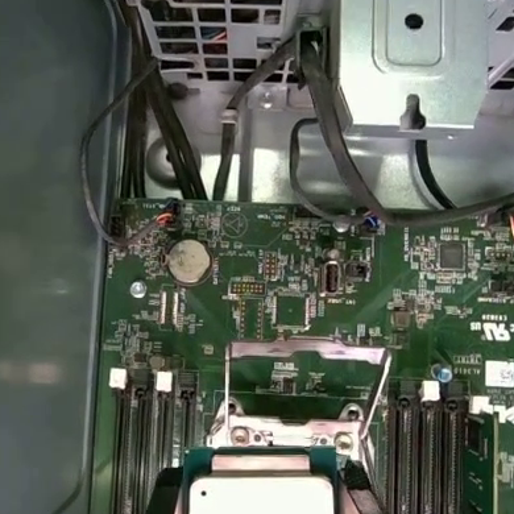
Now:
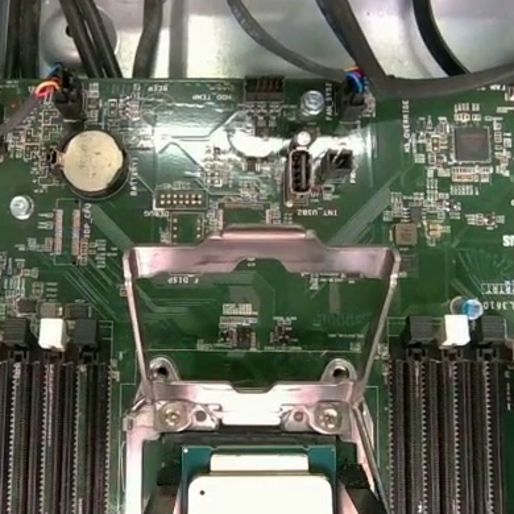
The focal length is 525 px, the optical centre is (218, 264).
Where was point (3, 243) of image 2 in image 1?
[124, 313]
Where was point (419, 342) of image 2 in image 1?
[406, 397]
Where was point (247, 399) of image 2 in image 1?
[289, 429]
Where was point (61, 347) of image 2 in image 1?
[169, 390]
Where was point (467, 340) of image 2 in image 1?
[438, 398]
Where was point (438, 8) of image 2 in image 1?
[435, 149]
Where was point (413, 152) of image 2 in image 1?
[410, 261]
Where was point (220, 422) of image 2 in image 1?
[271, 443]
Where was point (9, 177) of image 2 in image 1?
[129, 267]
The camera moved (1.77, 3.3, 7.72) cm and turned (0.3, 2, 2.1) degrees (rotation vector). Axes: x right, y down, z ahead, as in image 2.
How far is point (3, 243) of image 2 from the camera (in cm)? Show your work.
Match in image 1: (124, 313)
Lens distortion: small
With the camera's turn undone = (124, 313) rotated by (-0.3, -2, -2.1) degrees = (107, 320)
Parallax in x = 107 - 3 = 104 px
Pixels from centre = 107 - 218 = -111 px
Depth = (focal length × move right - pixels from centre × move ahead) / parallax = (525 × 1.77 - (-111) × 7.72) / 104 = (929.25 - (-856.92)) / 104 = 1786.17 / 104 = 17.2 cm
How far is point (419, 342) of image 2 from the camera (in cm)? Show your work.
Match in image 1: (406, 397)
Lens distortion: small
With the camera's turn undone = (406, 397) rotated by (-0.3, -2, -2.1) degrees = (391, 392)
Parallax in y = 392 - 342 = 50 px
Pixels from centre = 392 - 264 = 128 px
Depth = (focal length × move down - pixels from centre × move ahead) / parallax = (525 × 3.3 - 128 × 7.72) / 50 = (1732.5 - 988.16) / 50 = 744.34 / 50 = 14.9 cm
